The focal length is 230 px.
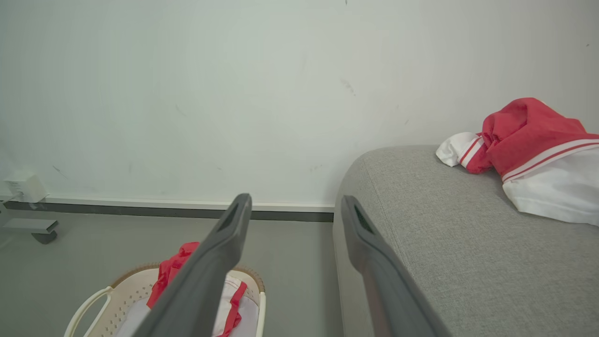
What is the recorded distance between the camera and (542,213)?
0.24 metres

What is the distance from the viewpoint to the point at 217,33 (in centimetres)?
48.5

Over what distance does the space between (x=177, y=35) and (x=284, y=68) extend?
24.7 cm

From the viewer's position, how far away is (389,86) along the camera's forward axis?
53.0 cm

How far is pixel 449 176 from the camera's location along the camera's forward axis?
33.8 cm

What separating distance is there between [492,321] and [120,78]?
80.3 centimetres

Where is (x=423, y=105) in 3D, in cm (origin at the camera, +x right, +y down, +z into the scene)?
(30.5, -20.2, 55.0)

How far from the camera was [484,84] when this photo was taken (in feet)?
1.68

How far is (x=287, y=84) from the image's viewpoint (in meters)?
0.54

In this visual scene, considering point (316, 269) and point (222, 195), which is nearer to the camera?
point (316, 269)

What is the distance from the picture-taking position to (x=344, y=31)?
47.4 cm

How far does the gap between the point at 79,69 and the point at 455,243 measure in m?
0.85

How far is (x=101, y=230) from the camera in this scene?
731 millimetres

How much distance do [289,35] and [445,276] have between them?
1.707 ft

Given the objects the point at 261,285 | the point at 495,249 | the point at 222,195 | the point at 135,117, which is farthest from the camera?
the point at 222,195

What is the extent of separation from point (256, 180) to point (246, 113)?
0.20 metres

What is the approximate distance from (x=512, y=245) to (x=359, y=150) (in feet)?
1.43

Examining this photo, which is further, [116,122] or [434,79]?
[116,122]

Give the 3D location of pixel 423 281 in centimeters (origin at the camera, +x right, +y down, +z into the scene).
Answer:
(12.8, 9.7, 22.8)

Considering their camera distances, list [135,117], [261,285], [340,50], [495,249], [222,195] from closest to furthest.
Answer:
[495,249], [261,285], [340,50], [135,117], [222,195]

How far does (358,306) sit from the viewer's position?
0.29 m

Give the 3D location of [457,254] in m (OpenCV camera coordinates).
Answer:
(0.168, 0.072, 0.235)

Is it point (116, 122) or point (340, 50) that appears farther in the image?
point (116, 122)
